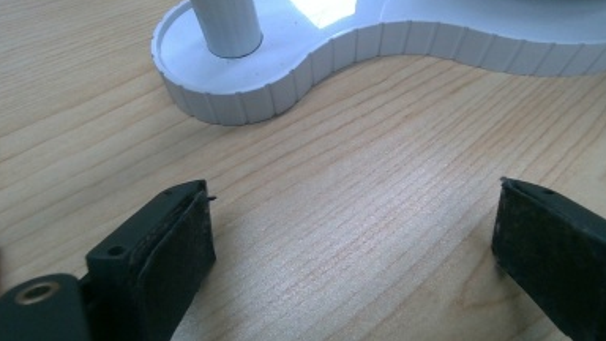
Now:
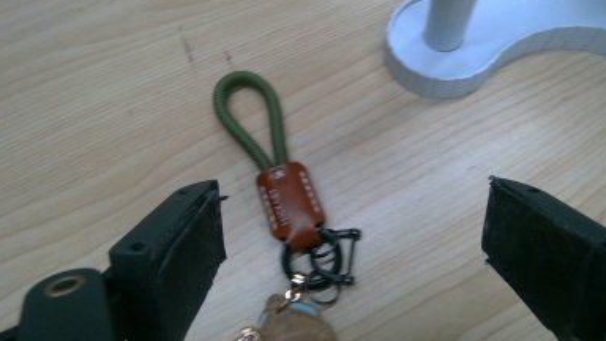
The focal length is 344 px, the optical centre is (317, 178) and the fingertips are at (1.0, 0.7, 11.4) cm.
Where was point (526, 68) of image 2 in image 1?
[357, 80]
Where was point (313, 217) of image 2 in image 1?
out of view
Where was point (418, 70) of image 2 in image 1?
[186, 83]
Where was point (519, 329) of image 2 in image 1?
out of view
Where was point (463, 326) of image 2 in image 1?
out of view
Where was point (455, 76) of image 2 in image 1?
[239, 88]
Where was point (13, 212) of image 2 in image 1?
out of view
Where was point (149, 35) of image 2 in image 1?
out of view
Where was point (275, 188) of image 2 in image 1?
out of view
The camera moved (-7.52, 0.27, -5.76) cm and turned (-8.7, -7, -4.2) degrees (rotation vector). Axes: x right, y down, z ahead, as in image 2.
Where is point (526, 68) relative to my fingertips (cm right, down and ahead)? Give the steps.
Match in image 1: (357, 80)
Lens distortion: small
Corrected for the turn = (357, 80) rotated by (8.7, 7, 4.2) degrees = (414, 22)
Shift in x = 414 − 526 = -112 px
Pixels from centre = 414 − 317 = 97 px
Depth = (focal length × move right − pixels from centre × move ahead) ÷ shift = (344 × (-7.52) − 97 × (-5.76)) ÷ (-112) = (-2586.88 − (-558.72)) ÷ (-112) = -2028.16 ÷ (-112) = 18.1 cm
Right of the camera ≈ 11.1 cm
Down from the camera ≈ -5.9 cm
Offset = (right, down, depth) − fingertips = (11.1, -5.9, 18.1) − (1.0, 0.7, 11.4) = (10.1, -6.6, 6.7) cm
If I closed now, would that point be between the fingertips? no
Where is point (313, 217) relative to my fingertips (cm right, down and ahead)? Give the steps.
Match in image 1: out of view, so can't triangulate
Depth by eye ≈ 15.0 cm
Right of the camera = (x − centre x) × depth ÷ focal length = (313 − 317) × 15.0 ÷ 344 = -0.2 cm
Down from the camera = (y − centre y) × depth ÷ focal length = (217 − 178) × 15.0 ÷ 344 = 1.7 cm
Offset = (right, down, depth) − fingertips = (-0.2, 1.7, 15.0) − (1.0, 0.7, 11.4) = (-1.2, 1.0, 3.6) cm
If I closed now, would that point be between the fingertips? no
